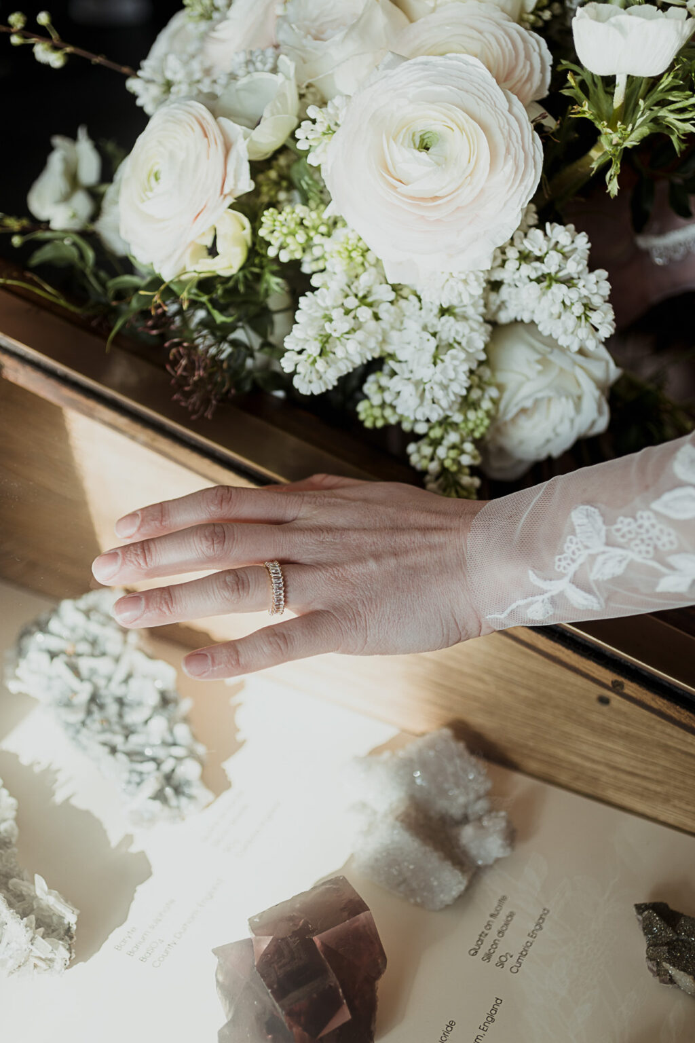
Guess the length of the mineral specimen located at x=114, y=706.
Lengthwise, the mineral specimen located at x=114, y=706 comes in at around 4.5 in.
